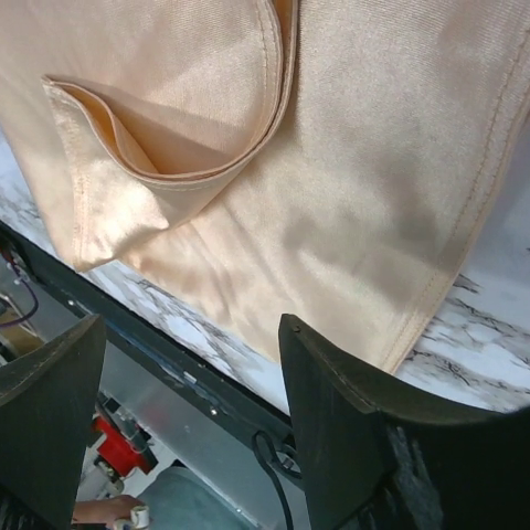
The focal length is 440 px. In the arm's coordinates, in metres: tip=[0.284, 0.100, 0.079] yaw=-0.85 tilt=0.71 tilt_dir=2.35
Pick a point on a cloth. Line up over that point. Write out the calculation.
Cloth: at (277, 157)
Spot straight below the gripper: (294, 219)
Offset right in the picture ≈ -0.012 m
Offset up in the picture ≈ 0.026 m
Picture right, in the arm's axes = (cos(yaw), sin(yaw)) = (cos(-0.85), sin(-0.85)) = (0.660, -0.751)
Picture up, in the arm's axes = (-sin(yaw), cos(yaw)) = (0.751, 0.660)
Move = offset right · picture right + offset up · picture up = -0.012 · (0.660, -0.751) + 0.026 · (0.751, 0.660) = (0.012, 0.026) m
Target = tip + move = (0.284, 0.100) + (0.012, 0.026) = (0.296, 0.126) m
Length of the move = √(0.012² + 0.026²) = 0.029 m
Lined up before moving (within 0.02 m)? 0.029 ≥ 0.02, so no
